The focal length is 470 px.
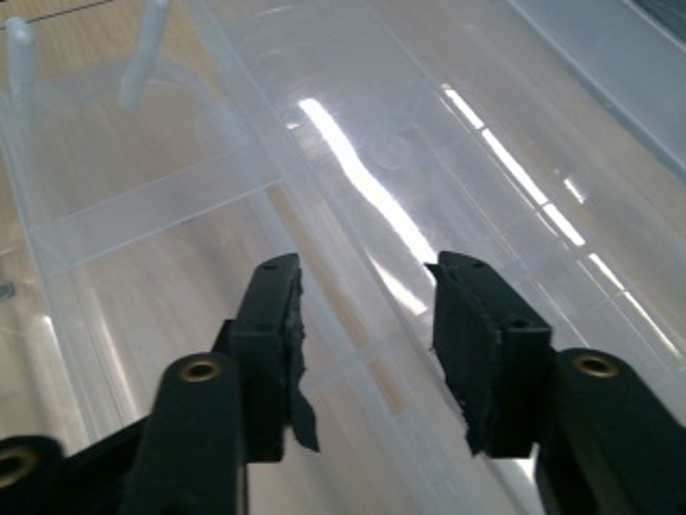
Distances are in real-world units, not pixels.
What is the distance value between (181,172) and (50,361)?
0.152 m

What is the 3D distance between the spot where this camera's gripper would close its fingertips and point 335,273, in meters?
0.199

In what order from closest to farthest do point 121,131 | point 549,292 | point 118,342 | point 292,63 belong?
1. point 118,342
2. point 549,292
3. point 121,131
4. point 292,63

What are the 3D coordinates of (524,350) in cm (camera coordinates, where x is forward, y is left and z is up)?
(7.1, -2.7, -1.4)

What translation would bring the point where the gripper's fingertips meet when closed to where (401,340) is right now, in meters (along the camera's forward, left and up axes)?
(0.182, -0.031, -0.045)

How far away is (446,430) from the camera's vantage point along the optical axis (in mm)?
273

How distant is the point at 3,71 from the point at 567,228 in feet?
1.497

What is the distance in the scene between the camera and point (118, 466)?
0.062 m

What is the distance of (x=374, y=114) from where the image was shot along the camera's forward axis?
37.7cm

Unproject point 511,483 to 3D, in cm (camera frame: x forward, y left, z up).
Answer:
(26.3, -9.4, -12.7)

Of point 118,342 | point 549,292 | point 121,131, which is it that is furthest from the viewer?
point 121,131

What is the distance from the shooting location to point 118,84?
0.372m

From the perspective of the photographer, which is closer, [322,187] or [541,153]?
[322,187]

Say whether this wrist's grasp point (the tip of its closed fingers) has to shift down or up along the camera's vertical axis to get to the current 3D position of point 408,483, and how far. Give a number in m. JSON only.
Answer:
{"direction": "down", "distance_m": 0.119}

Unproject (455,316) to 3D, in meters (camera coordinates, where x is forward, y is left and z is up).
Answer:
(0.088, -0.021, -0.011)

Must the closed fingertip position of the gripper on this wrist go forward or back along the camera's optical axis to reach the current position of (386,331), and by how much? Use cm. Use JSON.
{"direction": "forward", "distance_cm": 18.4}

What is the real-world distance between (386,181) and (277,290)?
0.272m

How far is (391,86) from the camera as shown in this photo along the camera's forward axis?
39.2cm

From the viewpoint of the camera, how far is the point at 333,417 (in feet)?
0.888

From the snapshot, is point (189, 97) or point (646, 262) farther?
point (189, 97)

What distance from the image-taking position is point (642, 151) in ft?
1.253

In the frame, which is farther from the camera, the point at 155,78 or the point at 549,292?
the point at 155,78

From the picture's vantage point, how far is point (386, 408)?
0.275m

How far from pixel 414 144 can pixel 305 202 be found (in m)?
0.101

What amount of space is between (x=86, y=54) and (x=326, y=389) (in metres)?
0.341

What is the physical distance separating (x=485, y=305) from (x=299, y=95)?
33.8cm

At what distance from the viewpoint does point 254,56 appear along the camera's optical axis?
397mm
